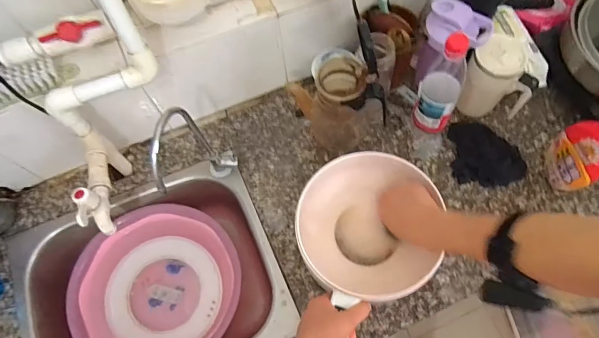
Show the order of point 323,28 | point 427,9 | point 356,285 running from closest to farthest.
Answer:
point 356,285 → point 427,9 → point 323,28

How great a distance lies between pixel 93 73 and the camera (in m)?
0.63

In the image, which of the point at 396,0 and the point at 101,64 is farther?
the point at 396,0

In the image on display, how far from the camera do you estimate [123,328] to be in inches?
27.34

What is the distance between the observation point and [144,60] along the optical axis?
0.56 meters

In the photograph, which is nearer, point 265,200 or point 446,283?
point 446,283

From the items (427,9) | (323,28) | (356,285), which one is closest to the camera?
(356,285)

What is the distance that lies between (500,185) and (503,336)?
0.95 meters

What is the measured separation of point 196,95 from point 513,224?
585 millimetres

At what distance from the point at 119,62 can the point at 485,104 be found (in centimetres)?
64.7

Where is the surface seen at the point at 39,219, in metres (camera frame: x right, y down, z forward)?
(-0.476, 0.096, 0.725)

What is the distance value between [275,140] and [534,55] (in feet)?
1.76

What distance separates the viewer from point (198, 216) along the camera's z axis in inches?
29.70

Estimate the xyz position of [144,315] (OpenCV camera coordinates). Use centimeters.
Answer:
(-30.1, 28.8, 73.8)

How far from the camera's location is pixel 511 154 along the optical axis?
2.243 feet

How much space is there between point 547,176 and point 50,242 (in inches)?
35.86

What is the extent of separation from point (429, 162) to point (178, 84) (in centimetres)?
48.4

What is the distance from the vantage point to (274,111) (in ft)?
2.56

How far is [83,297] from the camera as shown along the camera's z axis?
0.69 meters

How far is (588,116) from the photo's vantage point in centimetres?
69.9

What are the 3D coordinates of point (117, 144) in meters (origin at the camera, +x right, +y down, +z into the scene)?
(-0.347, -0.044, 0.758)

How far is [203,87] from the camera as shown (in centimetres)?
73.3

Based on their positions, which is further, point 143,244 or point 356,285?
point 143,244
